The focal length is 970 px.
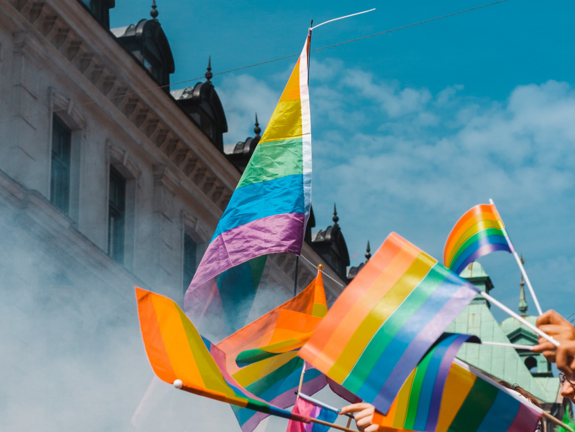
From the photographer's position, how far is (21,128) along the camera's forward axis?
1383 centimetres

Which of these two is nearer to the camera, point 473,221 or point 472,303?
point 473,221

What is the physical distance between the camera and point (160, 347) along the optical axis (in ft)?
15.6

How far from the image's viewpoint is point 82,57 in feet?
50.9

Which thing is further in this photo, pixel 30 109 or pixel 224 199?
pixel 224 199

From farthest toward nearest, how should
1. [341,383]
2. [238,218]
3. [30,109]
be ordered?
[30,109]
[238,218]
[341,383]

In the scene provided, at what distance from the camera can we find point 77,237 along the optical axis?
1449cm

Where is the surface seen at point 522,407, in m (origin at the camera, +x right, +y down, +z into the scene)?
(1.06, 0.86, 4.40)

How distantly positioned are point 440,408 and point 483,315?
97.5ft

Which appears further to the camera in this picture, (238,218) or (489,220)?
(238,218)

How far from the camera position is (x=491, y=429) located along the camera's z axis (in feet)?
14.6

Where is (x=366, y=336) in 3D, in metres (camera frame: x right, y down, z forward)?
(0.34, 0.51, 4.17)

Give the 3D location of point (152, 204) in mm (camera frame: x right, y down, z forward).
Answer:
(-2434, -212, 17480)

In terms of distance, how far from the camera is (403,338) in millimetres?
4141

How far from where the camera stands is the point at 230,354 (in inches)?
270

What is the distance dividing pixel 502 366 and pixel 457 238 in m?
28.5

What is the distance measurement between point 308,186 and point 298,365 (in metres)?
1.29

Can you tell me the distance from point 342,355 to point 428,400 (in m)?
0.63

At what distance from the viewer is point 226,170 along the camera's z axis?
19.3 m

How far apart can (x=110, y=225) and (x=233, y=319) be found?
903cm

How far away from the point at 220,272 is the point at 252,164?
36.9 inches

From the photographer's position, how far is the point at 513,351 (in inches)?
1295

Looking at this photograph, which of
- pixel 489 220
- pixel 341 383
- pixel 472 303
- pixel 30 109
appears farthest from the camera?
pixel 472 303
